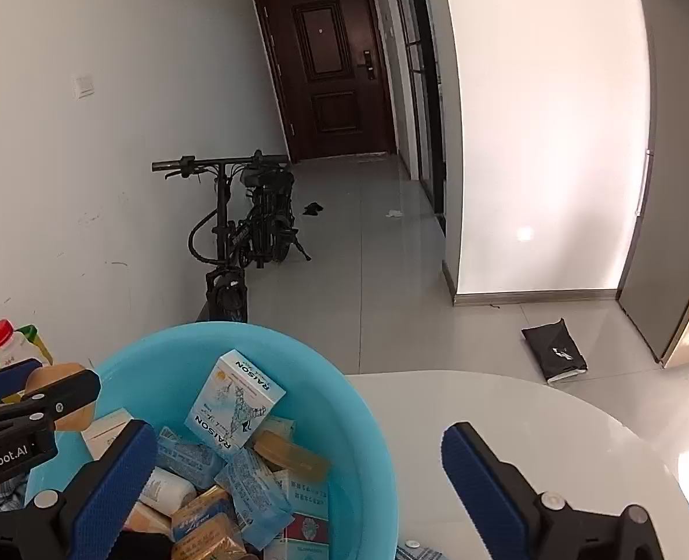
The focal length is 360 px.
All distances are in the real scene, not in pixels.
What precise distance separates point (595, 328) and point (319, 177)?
2781mm

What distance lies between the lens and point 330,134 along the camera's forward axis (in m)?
3.81

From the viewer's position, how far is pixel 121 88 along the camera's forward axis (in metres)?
1.09

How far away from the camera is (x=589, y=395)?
110.6cm

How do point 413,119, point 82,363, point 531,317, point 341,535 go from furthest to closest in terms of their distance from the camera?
point 413,119 → point 531,317 → point 82,363 → point 341,535

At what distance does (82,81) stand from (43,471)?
128.3cm

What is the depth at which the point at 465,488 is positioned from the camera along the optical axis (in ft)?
0.28

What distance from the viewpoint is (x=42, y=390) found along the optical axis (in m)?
0.12

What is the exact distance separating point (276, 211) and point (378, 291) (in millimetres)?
665

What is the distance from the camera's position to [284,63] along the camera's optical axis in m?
3.33

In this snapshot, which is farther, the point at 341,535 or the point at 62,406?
the point at 341,535

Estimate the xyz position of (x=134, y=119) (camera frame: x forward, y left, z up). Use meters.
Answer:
(1.198, 0.840, 0.708)

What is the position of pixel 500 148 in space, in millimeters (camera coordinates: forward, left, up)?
(1227, -612, 517)

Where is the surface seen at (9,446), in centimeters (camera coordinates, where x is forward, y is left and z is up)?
(7.8, 12.6, -6.0)

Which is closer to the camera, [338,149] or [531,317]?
[531,317]

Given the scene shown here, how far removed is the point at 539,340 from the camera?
132.9 centimetres

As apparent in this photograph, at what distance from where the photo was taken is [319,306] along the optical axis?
175.3cm

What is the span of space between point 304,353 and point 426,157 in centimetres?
270.7

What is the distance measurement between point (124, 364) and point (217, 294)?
105.3cm

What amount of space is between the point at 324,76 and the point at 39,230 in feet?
11.31

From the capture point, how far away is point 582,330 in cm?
139.7

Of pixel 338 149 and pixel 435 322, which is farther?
pixel 338 149

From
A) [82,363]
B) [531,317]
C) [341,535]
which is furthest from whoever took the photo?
[531,317]
